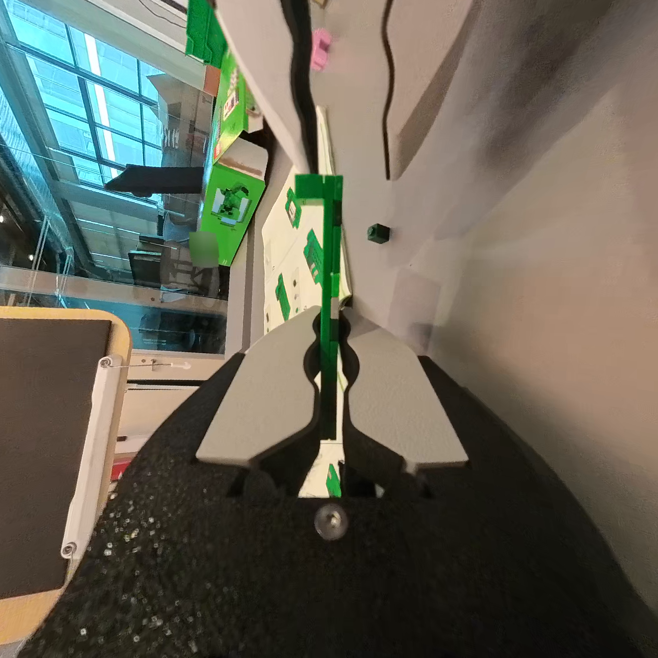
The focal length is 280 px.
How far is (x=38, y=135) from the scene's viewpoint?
3914mm

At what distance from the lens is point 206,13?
39.4 centimetres

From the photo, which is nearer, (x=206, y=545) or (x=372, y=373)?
(x=206, y=545)

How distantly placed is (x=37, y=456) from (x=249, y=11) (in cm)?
43.7

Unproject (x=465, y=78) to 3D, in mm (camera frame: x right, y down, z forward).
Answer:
(63, -115, 127)

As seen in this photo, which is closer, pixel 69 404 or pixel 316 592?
pixel 316 592

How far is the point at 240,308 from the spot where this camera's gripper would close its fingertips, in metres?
0.38

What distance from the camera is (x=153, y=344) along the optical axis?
11.948ft

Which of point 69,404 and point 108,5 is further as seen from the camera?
point 108,5

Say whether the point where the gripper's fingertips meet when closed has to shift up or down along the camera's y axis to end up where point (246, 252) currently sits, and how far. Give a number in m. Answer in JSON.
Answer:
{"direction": "up", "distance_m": 0.127}

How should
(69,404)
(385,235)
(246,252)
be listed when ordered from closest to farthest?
1. (385,235)
2. (69,404)
3. (246,252)

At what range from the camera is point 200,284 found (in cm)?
359.4

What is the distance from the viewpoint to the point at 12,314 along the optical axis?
0.34 metres

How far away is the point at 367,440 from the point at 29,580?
432mm

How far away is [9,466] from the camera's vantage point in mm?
295

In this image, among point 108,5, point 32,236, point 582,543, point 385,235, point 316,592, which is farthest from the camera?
point 32,236

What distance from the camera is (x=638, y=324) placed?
2.84 inches

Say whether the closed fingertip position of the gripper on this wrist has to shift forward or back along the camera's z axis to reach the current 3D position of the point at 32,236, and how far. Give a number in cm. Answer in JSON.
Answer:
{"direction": "forward", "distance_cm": 391.1}

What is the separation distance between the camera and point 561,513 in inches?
3.20

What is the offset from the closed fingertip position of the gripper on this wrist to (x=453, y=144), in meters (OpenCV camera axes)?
(0.058, -0.077, -0.015)

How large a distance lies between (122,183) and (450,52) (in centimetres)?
119.2

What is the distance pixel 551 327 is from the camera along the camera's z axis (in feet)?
0.29

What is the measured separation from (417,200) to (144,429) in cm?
385.6

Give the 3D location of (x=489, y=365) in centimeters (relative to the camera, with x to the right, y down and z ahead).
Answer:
(6.0, 1.4, 10.4)

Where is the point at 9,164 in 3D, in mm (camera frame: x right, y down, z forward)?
(-4150, -2134, 3585)

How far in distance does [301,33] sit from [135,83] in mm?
5450

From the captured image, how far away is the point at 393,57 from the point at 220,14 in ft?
0.18
